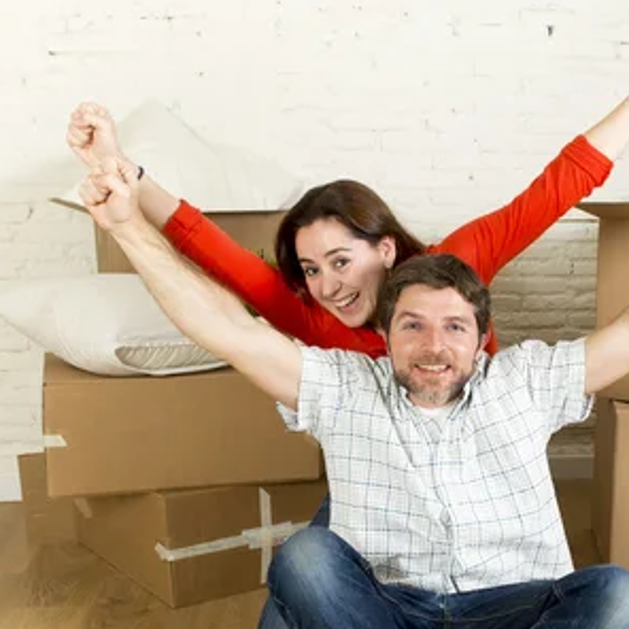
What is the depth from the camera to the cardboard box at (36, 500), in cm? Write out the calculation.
Opposite edges: (39, 452), (53, 545)
Physical size parallel to the image plane: about 23.7 cm
Apparent size = sqrt((53 - 39)^2 + (545 - 452)^2) = 94 px
Focal length: about 1070 px
Distance = focal length * physical size / apparent size = 1070 * 23.7 / 94 = 269.8 cm
